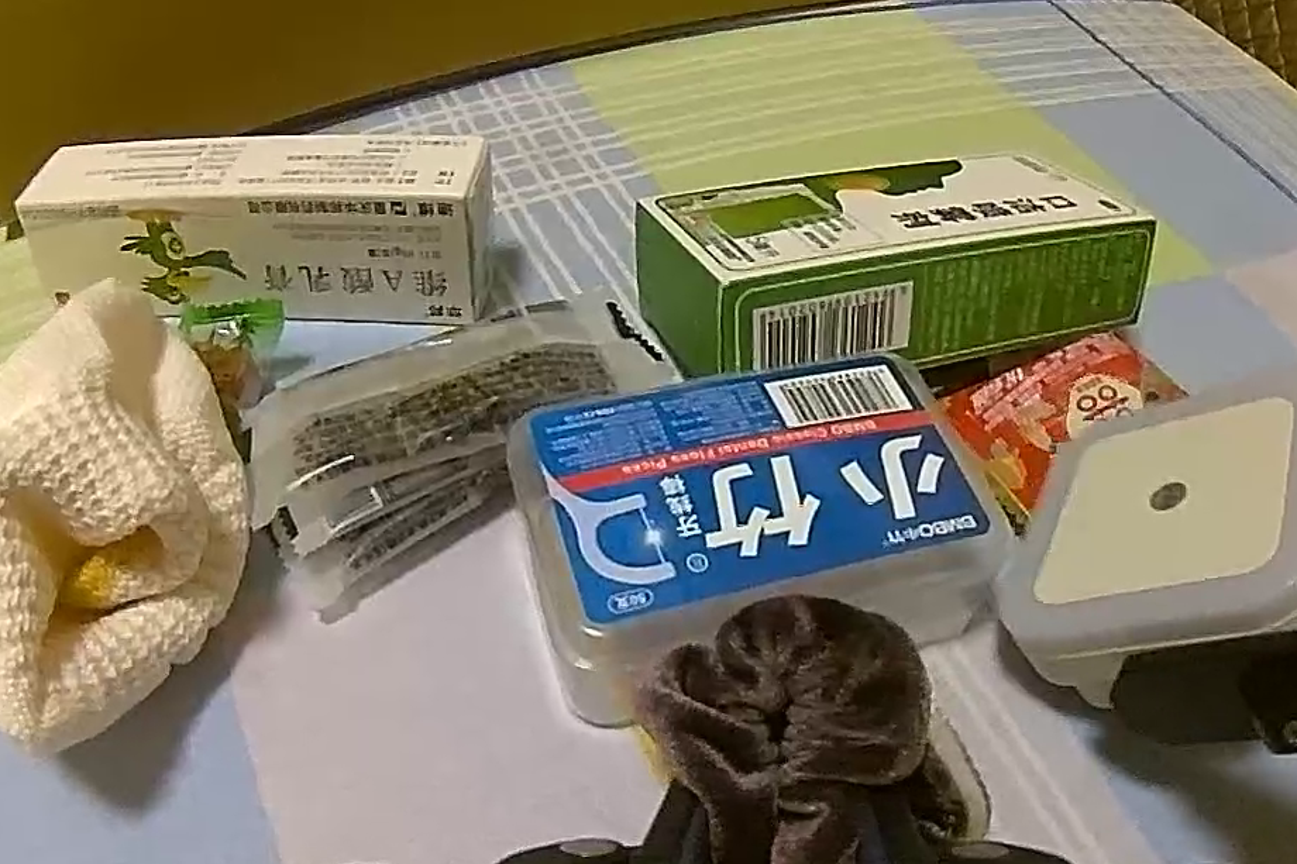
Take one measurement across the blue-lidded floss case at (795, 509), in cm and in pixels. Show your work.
Real size ≈ 8.4 cm
Opposite edges: (533, 577), (971, 464)
Size in the image = √((971 − 533)² + (577 − 464)²) = 452 px
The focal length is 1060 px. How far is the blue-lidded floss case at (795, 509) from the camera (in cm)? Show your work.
Distance from the camera = focal length × real size / size in the image = 1060 × 8.4 / 452 = 19.7 cm
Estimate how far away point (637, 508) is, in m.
0.179
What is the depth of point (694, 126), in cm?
30.8
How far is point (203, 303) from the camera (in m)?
0.232
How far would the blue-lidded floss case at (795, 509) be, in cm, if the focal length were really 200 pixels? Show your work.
Distance from the camera = focal length × real size / size in the image = 200 × 8.4 / 452 = 3.7 cm
